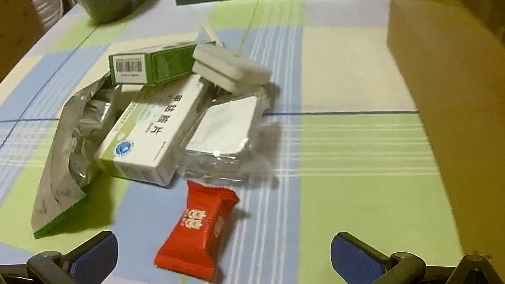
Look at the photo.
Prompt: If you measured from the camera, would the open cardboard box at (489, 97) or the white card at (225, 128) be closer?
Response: the open cardboard box

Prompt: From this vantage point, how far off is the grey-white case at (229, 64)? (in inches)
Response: around 11.0 in

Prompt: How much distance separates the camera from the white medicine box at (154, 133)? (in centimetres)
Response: around 28.0 cm

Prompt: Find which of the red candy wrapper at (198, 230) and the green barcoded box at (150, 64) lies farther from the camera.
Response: the green barcoded box

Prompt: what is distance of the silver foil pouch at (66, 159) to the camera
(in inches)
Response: around 9.3 in

